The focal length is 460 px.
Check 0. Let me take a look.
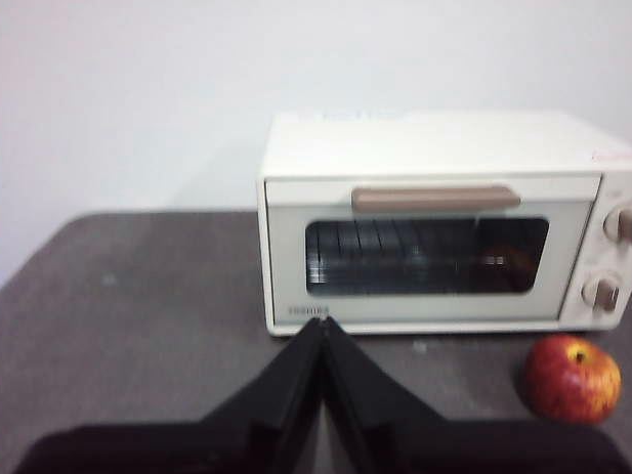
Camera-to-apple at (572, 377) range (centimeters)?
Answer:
38.0
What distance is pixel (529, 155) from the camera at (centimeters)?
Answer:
41.7
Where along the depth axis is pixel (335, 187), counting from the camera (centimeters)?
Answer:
39.3
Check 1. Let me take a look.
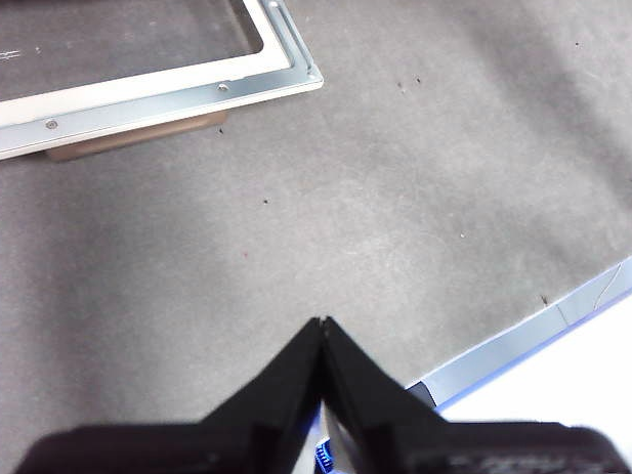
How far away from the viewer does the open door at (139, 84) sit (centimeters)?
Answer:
33.9
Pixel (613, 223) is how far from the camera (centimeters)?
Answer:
48.4
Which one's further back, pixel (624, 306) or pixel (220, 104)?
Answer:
pixel (624, 306)
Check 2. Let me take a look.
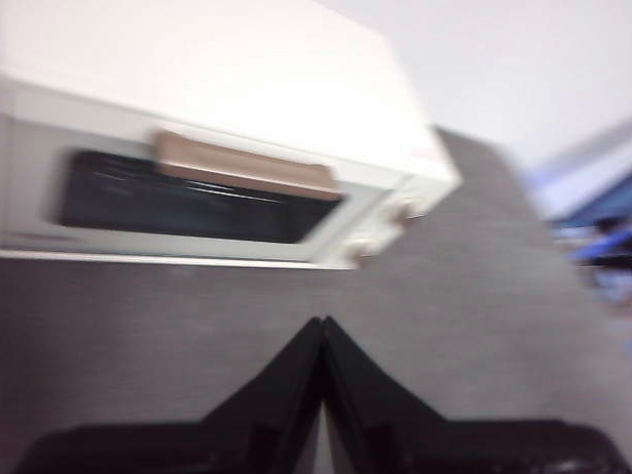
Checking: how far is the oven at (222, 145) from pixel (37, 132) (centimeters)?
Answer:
10.0
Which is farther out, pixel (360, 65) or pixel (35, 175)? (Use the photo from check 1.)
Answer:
pixel (360, 65)
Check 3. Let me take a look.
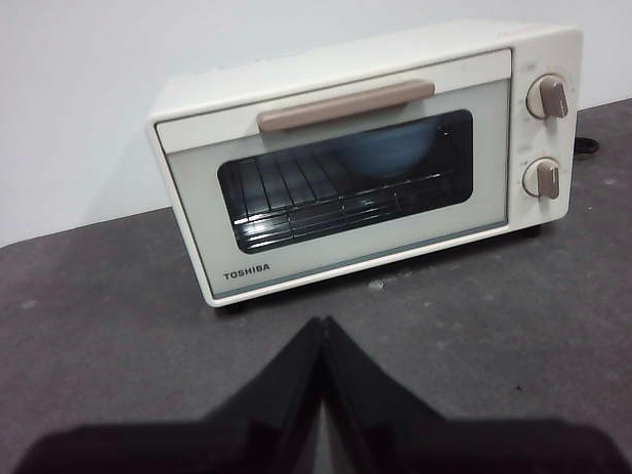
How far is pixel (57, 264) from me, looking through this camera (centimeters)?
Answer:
62.5
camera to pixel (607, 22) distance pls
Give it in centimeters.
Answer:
75.7
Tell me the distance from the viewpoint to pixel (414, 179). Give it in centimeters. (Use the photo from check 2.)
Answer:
40.8
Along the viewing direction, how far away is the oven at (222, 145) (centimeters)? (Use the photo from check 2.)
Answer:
29.3
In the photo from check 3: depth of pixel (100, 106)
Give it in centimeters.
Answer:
66.9
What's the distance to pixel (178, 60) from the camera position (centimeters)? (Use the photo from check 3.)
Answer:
66.4
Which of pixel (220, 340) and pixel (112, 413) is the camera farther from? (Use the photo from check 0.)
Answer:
pixel (220, 340)
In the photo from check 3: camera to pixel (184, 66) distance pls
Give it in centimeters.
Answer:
66.8
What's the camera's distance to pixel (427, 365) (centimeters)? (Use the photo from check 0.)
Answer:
47.1
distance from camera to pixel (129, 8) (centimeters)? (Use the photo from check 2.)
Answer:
28.0
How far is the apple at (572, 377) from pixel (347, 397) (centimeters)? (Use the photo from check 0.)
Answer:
36.7
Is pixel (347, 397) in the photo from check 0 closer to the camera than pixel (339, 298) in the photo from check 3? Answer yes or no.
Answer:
yes
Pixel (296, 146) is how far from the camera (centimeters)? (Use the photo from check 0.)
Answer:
44.4
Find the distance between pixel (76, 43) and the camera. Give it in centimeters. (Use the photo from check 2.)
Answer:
24.1
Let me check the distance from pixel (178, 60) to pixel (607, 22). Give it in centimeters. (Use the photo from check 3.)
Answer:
68.6
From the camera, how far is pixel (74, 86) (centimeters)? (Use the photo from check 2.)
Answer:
23.1
